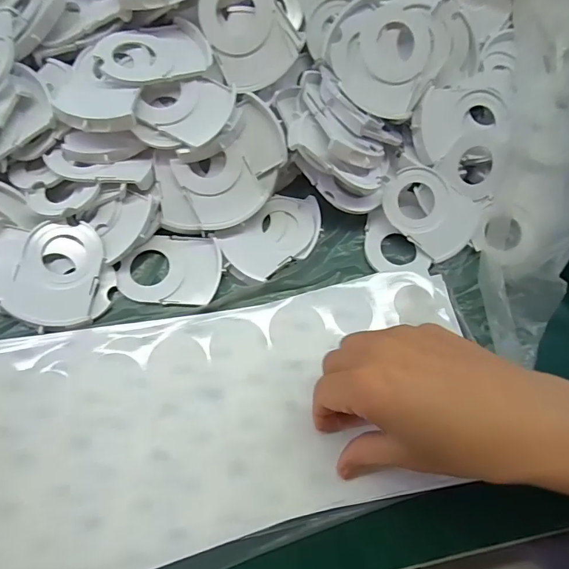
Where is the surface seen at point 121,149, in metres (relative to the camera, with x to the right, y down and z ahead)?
(-0.119, -0.098, 0.294)

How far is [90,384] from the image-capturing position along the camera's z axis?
0.263 m

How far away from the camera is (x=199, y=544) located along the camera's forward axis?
23.8cm

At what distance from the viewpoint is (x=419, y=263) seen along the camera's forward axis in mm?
321

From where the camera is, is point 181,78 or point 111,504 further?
point 181,78

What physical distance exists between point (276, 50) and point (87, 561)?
1.170 feet

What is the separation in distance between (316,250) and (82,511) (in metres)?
0.229

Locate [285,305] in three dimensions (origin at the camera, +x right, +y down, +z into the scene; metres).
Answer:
(0.000, 0.015, 0.297)

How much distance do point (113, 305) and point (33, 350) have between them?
0.058 meters

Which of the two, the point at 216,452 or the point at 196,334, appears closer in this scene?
the point at 216,452

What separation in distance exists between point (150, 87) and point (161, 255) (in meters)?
0.122

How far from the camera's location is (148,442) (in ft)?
0.839

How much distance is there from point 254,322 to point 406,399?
129 mm

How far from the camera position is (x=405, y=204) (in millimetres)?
327

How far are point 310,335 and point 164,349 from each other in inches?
4.00

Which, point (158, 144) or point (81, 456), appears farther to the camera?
point (158, 144)

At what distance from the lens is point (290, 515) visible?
0.246 m

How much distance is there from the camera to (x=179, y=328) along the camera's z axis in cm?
28.5

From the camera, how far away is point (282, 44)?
303 mm

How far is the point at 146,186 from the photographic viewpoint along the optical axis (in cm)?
30.1

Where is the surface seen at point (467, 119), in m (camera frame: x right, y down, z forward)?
(0.149, -0.134, 0.332)
